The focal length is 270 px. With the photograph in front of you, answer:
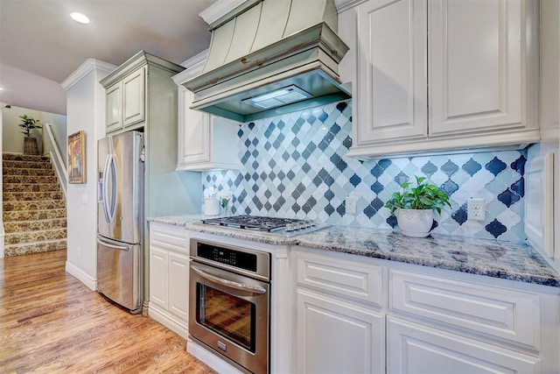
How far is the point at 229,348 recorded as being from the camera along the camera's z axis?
1.73m

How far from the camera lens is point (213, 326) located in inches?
73.2

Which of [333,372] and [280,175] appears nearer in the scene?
[333,372]

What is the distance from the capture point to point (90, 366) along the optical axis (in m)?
1.85

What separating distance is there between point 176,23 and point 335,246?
2.39 m

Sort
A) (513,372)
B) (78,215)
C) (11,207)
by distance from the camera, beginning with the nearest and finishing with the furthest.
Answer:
(513,372) < (78,215) < (11,207)

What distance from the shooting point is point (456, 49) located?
4.24 ft

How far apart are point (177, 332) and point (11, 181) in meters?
6.46

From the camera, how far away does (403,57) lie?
4.72 feet

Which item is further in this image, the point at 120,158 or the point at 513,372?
the point at 120,158

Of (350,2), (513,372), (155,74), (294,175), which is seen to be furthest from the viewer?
(155,74)

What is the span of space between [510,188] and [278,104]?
5.22 ft

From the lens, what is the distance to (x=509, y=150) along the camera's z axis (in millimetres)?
1413

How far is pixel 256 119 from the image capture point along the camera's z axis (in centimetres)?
248

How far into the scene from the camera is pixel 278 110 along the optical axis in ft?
7.48

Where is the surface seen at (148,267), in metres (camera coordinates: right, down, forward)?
(-1.28, 0.78, 2.62)

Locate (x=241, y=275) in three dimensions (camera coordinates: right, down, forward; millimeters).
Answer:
(-241, 547, 1664)

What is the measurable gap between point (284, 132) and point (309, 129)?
0.25 meters

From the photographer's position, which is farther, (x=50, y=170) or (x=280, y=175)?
(x=50, y=170)

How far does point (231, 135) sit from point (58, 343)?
2.21 meters

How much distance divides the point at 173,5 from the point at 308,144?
1566mm

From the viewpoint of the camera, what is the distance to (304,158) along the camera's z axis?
2189mm

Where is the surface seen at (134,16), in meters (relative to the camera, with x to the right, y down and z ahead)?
(-1.27, -1.49, 2.34)
